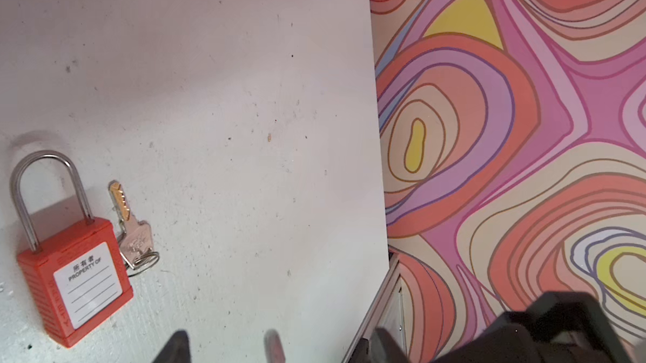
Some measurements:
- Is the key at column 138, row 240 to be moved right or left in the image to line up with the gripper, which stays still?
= right
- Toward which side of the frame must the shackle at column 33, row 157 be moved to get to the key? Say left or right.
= right
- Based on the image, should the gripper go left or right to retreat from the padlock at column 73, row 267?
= right
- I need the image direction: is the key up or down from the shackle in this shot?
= down
